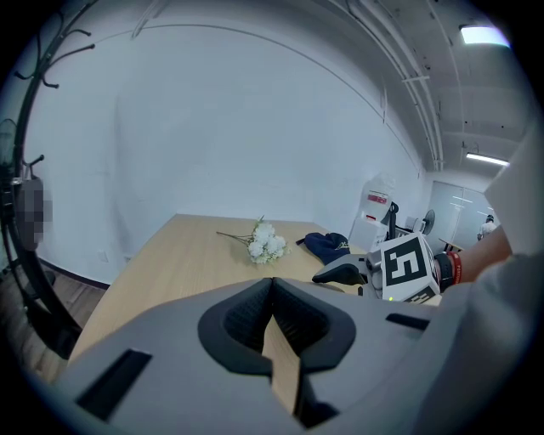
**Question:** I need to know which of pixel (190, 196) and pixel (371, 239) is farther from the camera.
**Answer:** pixel (371, 239)

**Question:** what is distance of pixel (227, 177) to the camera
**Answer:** 30 inches

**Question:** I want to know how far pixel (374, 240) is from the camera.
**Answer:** 47 inches

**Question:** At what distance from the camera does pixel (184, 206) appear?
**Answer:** 28 inches

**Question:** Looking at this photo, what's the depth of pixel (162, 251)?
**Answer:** 14 inches

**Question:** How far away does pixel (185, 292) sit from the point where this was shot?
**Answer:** 9 inches

